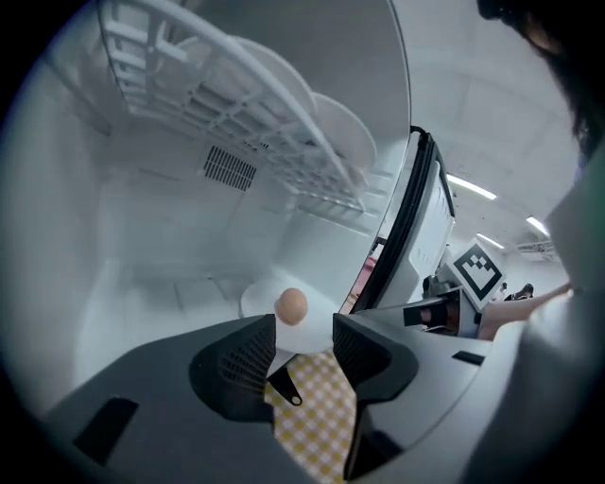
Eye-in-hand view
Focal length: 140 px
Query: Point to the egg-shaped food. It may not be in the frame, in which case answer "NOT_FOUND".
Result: column 291, row 305
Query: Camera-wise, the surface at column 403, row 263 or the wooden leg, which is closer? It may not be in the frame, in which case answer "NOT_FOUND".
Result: NOT_FOUND
